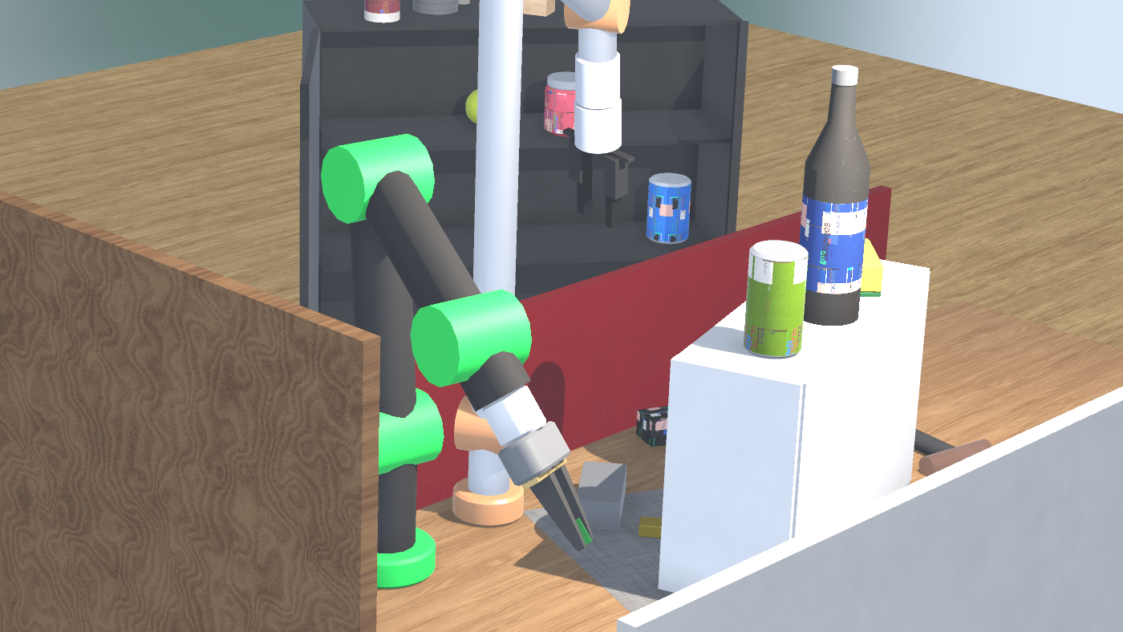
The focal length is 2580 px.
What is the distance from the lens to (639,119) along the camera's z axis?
450.4 cm

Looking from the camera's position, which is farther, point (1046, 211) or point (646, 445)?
point (1046, 211)

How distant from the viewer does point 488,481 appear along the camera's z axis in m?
3.133

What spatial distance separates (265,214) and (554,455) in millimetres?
4024

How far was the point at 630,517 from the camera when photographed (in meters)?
3.179

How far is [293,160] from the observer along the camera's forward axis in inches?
278.89

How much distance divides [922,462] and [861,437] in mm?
281

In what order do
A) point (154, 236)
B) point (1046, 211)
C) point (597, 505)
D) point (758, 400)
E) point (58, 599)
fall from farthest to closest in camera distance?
1. point (1046, 211)
2. point (154, 236)
3. point (597, 505)
4. point (758, 400)
5. point (58, 599)

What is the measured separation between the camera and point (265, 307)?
90.28 inches

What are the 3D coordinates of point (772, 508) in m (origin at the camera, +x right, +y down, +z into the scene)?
(0.237, 0.217, 2.898)

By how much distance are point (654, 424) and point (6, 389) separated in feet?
3.386

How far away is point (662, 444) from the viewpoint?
133.74 inches

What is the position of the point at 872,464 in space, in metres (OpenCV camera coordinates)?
(0.379, 0.181, 3.143)

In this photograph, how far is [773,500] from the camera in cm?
289.4

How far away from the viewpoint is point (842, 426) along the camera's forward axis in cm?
299.9

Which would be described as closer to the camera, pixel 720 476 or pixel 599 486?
pixel 720 476

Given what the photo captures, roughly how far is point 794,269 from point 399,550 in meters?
0.560

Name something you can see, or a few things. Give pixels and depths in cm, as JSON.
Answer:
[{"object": "block", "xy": [602, 494], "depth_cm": 314.9}]
